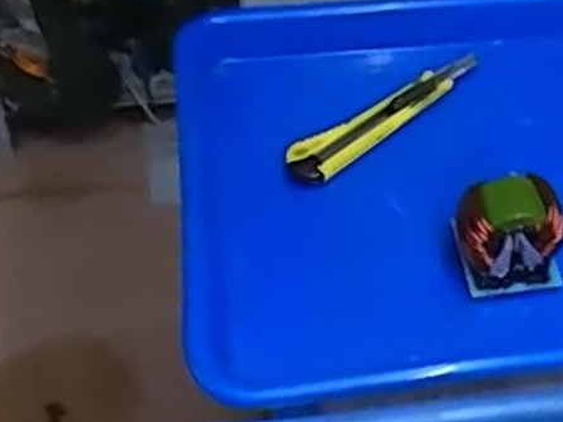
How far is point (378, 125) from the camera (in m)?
0.530
